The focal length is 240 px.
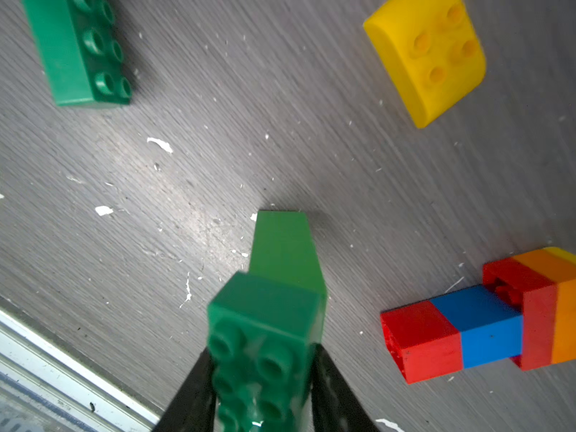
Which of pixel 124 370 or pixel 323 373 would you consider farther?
pixel 124 370

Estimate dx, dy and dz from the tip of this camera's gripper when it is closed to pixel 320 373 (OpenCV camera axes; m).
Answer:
(0.017, -0.004, -0.015)

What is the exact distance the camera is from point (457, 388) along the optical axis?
22.3 cm

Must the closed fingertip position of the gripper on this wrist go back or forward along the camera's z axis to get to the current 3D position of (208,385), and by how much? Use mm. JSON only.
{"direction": "back", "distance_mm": 21}

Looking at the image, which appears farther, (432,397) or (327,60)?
(432,397)

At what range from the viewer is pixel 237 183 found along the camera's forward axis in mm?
153

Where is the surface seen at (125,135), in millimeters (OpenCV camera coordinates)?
(-98, -45, 139)

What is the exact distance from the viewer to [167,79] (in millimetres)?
132

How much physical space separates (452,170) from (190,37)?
17.1cm

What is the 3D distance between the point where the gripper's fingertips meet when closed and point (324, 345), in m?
0.120

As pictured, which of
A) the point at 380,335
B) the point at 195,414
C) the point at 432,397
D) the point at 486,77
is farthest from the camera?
the point at 432,397

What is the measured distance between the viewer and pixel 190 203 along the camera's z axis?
15.5cm

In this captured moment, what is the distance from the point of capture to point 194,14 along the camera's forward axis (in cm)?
12.4

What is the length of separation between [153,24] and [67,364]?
25.2cm

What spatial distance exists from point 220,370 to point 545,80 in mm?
213

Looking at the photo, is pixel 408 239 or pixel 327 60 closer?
pixel 327 60

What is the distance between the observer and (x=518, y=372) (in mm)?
220

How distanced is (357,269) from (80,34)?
0.195m

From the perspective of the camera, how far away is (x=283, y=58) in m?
0.133

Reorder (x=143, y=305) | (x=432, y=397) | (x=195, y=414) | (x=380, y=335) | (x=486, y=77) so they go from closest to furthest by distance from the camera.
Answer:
(x=195, y=414) < (x=486, y=77) < (x=143, y=305) < (x=380, y=335) < (x=432, y=397)

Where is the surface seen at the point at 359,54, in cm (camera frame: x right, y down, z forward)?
(3.8, -8.2, 13.6)

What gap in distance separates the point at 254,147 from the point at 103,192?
0.102m

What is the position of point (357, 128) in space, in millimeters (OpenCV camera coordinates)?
(40, -48, 148)

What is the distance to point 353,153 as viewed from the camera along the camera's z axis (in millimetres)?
152

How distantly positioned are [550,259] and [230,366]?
0.209m

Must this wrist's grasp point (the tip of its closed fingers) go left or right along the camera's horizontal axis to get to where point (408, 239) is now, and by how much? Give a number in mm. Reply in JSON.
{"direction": "right", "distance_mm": 89}

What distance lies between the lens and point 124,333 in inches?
7.26
